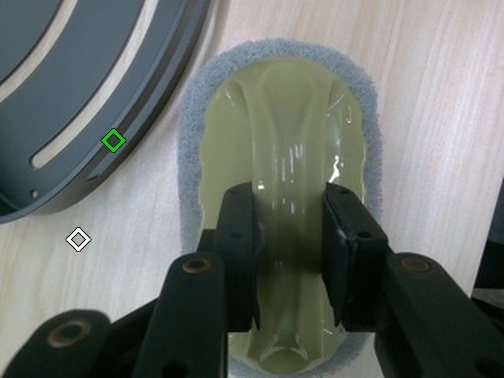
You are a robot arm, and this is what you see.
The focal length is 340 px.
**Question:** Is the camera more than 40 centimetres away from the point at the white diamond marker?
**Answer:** No

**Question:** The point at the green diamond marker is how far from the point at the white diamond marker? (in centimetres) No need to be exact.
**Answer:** 7 centimetres

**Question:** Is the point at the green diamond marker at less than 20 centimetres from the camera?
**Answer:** Yes

